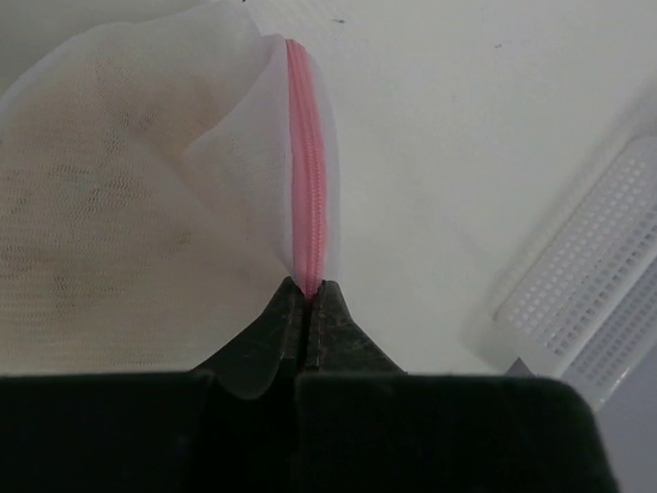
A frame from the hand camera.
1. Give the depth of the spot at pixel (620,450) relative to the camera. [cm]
61.1 centimeters
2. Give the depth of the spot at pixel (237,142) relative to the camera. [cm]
20.2 centimeters
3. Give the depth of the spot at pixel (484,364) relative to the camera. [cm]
61.7 centimeters
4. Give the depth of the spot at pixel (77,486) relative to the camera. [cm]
3.0 centimeters
